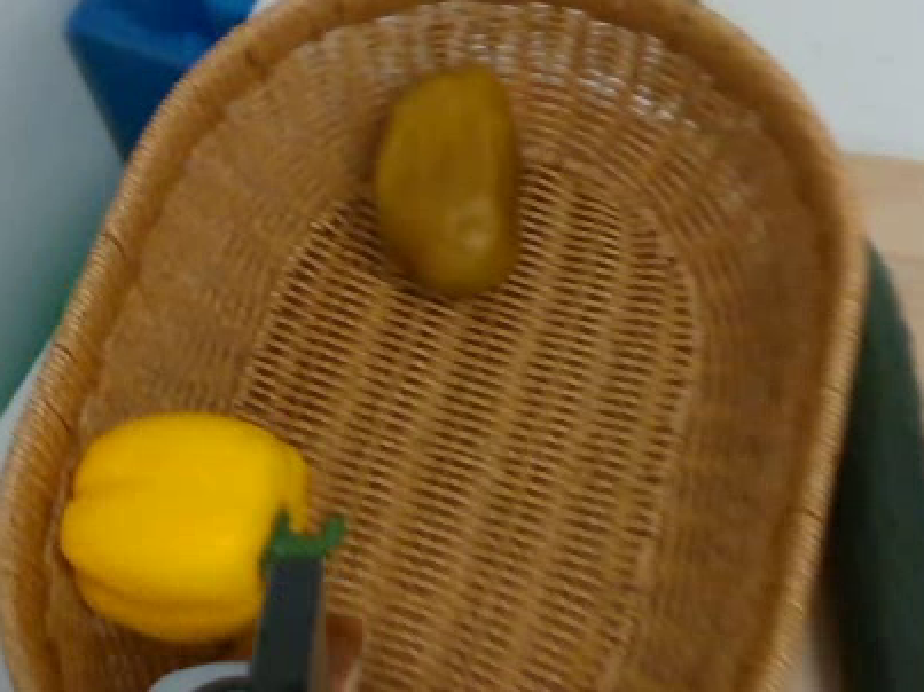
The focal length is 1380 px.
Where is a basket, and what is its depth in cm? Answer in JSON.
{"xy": [574, 464], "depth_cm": 52.4}
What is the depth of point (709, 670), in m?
0.462
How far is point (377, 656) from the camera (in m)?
0.500
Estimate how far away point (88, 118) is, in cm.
83.0
